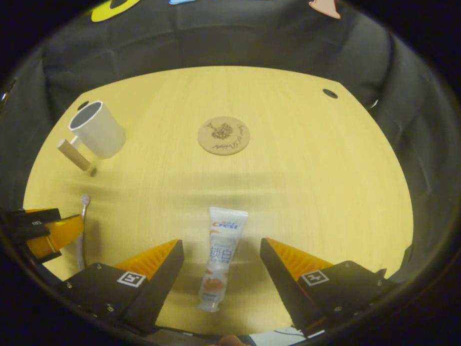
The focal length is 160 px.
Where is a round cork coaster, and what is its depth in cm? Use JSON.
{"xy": [222, 133], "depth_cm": 29.6}
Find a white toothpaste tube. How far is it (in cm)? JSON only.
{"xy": [227, 219], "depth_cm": 19.7}
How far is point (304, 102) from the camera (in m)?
0.351
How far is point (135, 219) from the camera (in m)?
0.214
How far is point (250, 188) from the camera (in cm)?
24.3
